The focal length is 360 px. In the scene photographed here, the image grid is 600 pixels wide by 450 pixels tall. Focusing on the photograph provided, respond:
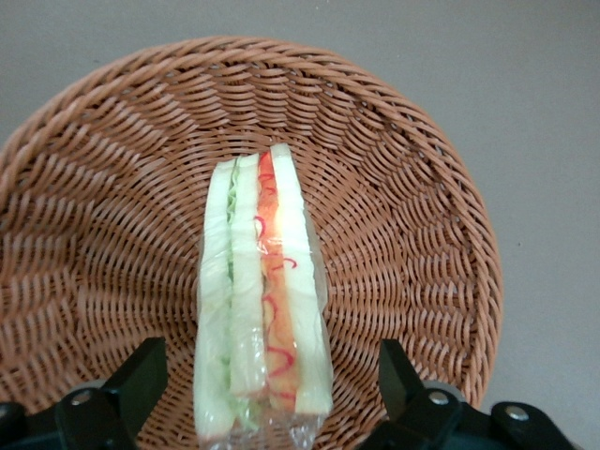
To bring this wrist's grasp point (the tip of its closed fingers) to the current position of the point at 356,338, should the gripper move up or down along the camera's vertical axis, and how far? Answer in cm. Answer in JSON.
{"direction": "down", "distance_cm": 2.1}

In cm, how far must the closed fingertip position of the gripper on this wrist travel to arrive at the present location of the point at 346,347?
9.4

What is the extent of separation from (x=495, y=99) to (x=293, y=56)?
0.549ft

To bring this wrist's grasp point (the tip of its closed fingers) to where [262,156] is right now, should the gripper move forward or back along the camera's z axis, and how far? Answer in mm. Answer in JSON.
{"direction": "forward", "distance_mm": 32}

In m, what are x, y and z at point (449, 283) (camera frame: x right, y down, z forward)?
(0.091, 0.033, 0.224)

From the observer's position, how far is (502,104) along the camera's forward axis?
0.889 feet

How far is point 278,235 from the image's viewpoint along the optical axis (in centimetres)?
16.0

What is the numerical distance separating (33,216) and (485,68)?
313 millimetres

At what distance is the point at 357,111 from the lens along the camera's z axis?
8.18 inches

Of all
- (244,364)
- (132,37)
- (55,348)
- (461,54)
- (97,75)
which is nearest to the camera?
(244,364)

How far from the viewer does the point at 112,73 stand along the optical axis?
18.3 centimetres

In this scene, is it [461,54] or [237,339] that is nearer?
[237,339]

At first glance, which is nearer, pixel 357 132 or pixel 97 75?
pixel 97 75

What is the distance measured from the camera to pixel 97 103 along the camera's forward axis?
18.8 cm

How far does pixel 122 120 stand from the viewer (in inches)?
7.90

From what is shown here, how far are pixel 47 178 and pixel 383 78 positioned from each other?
22.1 cm

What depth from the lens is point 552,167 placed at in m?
0.278

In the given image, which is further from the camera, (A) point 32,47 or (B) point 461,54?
(B) point 461,54

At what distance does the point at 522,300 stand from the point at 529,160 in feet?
0.352

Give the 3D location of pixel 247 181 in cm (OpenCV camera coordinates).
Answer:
(-2.8, -2.4, 18.1)

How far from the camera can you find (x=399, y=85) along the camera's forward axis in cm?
26.1

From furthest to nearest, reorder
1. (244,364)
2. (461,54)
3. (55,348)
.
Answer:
1. (461,54)
2. (55,348)
3. (244,364)

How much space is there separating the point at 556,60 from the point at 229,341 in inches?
12.30

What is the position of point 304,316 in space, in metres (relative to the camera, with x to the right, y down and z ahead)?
(0.001, 0.033, 0.140)

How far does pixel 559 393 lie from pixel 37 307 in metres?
0.374

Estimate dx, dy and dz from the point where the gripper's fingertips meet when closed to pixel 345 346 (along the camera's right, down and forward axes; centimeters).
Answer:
(4.1, 2.6, 8.1)

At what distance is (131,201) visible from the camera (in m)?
0.228
